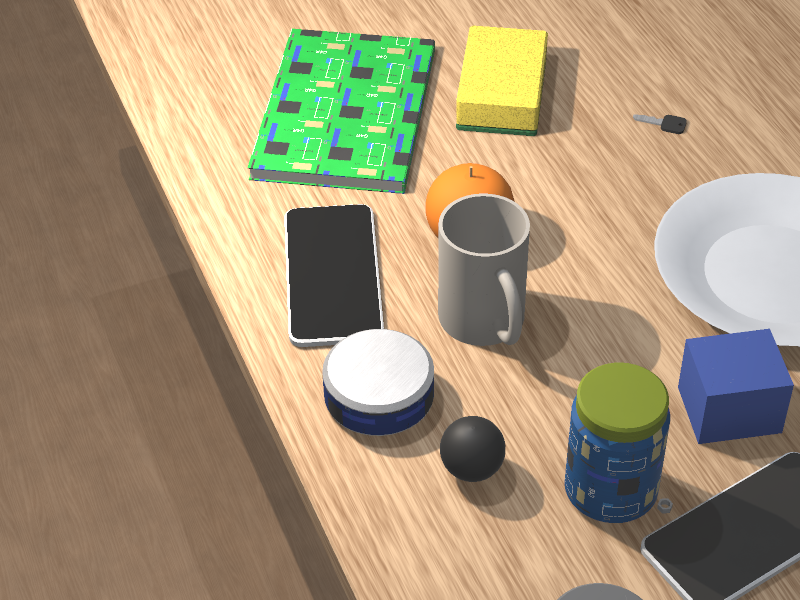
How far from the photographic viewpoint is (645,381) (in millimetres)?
1123

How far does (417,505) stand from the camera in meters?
1.185

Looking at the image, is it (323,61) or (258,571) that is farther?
(258,571)

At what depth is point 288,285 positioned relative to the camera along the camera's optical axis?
1332mm

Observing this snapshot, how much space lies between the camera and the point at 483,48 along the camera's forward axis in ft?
4.925

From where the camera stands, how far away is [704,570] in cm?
113.3

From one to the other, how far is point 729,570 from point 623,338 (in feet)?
0.765

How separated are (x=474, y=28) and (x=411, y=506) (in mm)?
531

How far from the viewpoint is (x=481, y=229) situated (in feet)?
4.242

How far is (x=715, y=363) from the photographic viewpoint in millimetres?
1202

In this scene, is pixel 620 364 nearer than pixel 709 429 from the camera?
Yes

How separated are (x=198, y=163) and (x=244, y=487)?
2.639 feet

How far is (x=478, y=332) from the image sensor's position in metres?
1.282

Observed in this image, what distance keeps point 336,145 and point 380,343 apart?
261mm

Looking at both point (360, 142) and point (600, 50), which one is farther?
point (600, 50)

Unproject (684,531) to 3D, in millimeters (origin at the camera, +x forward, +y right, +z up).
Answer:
(1156, 202, -165)

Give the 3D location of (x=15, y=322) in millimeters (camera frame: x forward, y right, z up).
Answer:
(2378, -563, -33)

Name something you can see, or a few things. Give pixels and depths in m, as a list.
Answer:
- key [665, 123]: 1.474 m
- ball [472, 448]: 1.166 m
